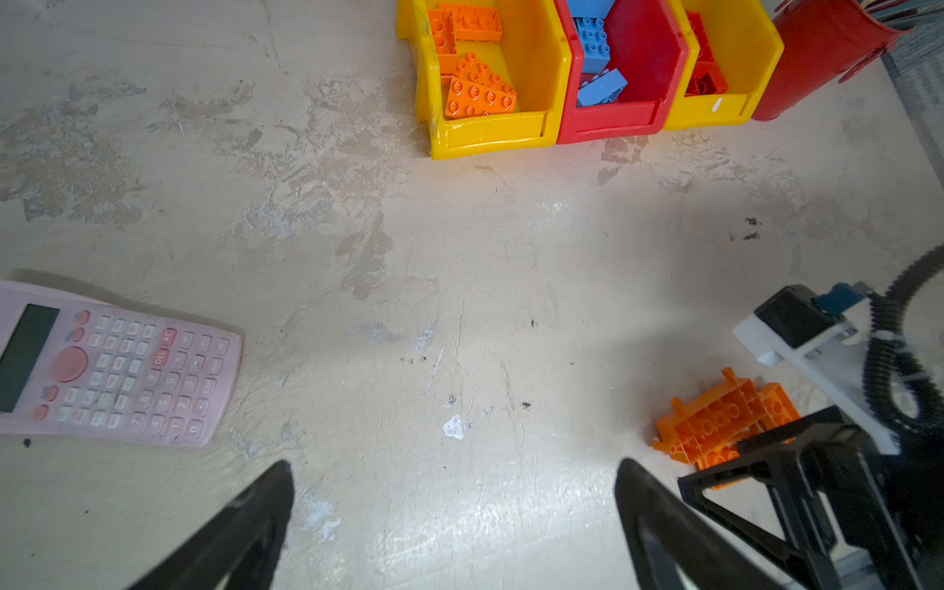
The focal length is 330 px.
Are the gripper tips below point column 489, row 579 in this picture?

No

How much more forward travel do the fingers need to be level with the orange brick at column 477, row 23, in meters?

0.356 meters

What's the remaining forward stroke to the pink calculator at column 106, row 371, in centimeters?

11.1 centimeters

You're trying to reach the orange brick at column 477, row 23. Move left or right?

Right

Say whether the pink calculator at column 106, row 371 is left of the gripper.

Yes

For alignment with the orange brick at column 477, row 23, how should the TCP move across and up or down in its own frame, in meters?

Right 0.030 meters; up 0.159 meters

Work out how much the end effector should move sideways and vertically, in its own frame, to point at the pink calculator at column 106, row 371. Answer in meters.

Left 0.225 meters; down 0.058 meters

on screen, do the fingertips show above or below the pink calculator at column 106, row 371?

Below

